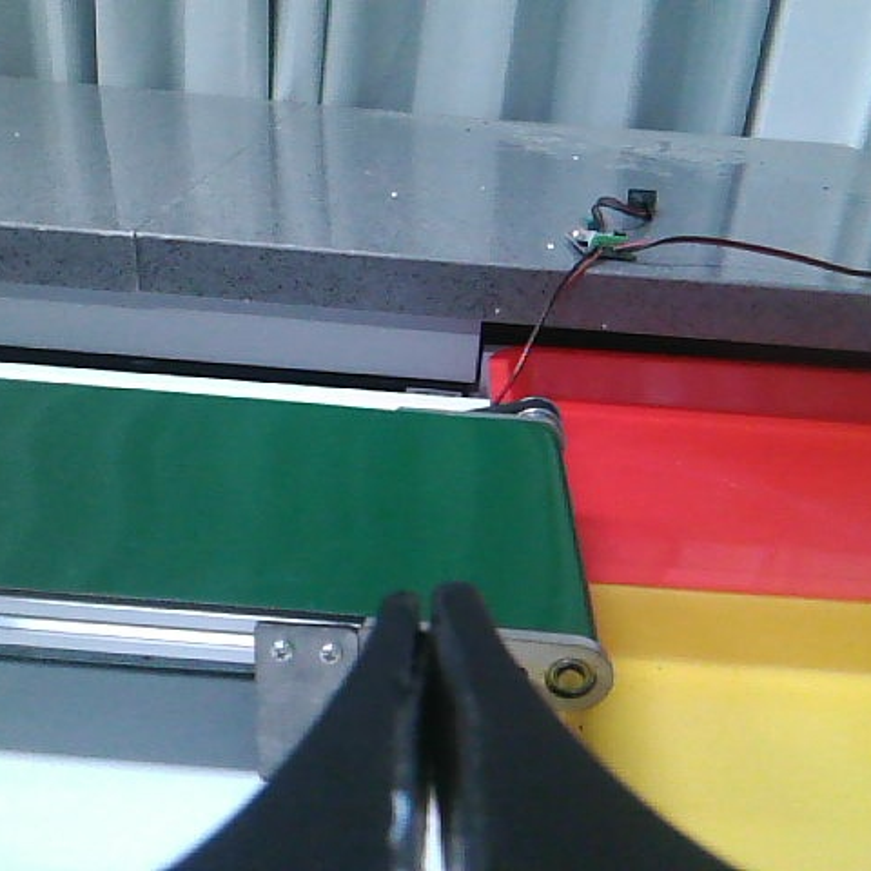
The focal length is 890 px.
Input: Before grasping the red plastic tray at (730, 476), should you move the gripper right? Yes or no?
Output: yes
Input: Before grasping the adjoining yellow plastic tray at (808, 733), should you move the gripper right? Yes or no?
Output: yes
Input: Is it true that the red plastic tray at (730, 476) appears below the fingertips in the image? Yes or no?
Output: no
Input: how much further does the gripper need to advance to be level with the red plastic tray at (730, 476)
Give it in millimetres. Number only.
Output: 383
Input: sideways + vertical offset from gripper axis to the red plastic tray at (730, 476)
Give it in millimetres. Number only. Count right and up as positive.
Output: 176, -147
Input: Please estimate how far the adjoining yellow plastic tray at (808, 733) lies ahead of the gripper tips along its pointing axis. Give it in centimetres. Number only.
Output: 18.3
